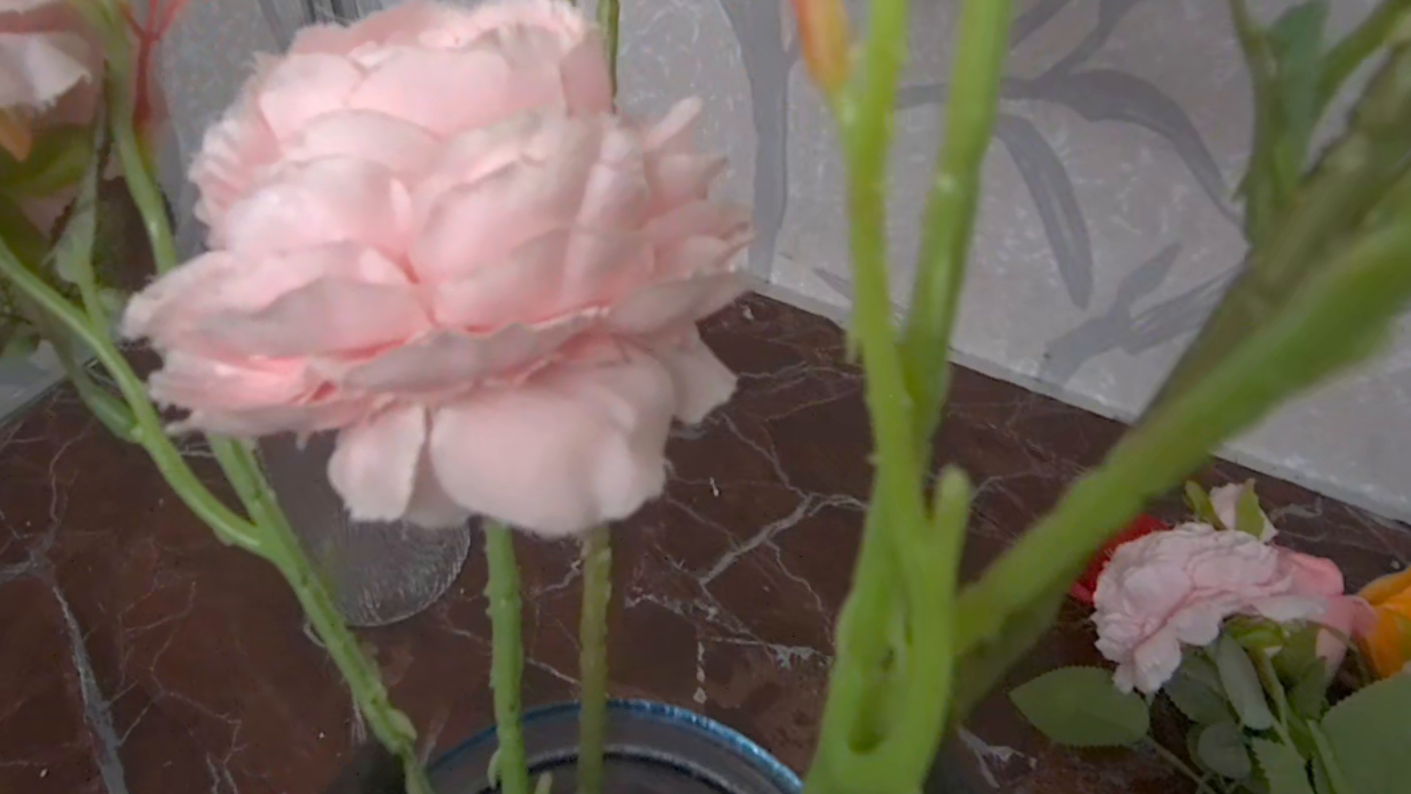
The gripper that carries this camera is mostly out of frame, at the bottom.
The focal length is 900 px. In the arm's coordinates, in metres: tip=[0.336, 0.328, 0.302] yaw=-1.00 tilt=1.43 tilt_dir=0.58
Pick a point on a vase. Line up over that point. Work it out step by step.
Vase: pixel (701, 790)
Spot straight below the gripper: below the picture
Error right in the picture ~ 0.010 m
Error up in the picture ~ 0.038 m
Picture right, in the arm's axes = (cos(yaw), sin(yaw)) = (cos(-1.00), sin(-1.00)) = (0.540, -0.841)
Picture up, in the arm's axes = (-sin(yaw), cos(yaw)) = (0.841, 0.540)
Move = error right * picture right + error up * picture up = 0.010 * (0.540, -0.841) + 0.038 * (0.841, 0.540) = (0.037, 0.012) m
New position = tip + move = (0.336, 0.328) + (0.037, 0.012) = (0.373, 0.340) m
Length of the move = sqrt(0.037**2 + 0.012**2) = 0.039 m
Already lined up (within 0.02 m)? 0.039 >= 0.02, so no
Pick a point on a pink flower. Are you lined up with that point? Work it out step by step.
Pink flower: pixel (452, 286)
Spot straight below the gripper: below the picture
Error right in the picture ~ -0.016 m
Error up in the picture ~ 0.031 m
Picture right, in the arm's axes = (cos(yaw), sin(yaw)) = (cos(-1.00), sin(-1.00)) = (0.540, -0.841)
Picture up, in the arm's axes = (-sin(yaw), cos(yaw)) = (0.841, 0.540)
Move = error right * picture right + error up * picture up = -0.016 * (0.540, -0.841) + 0.031 * (0.841, 0.540) = (0.017, 0.030) m
New position = tip + move = (0.336, 0.328) + (0.017, 0.030) = (0.353, 0.358) m
Length of the move = sqrt(0.017**2 + 0.030**2) = 0.034 m
Lined up (within 0.02 m)? 0.034 >= 0.02, so no
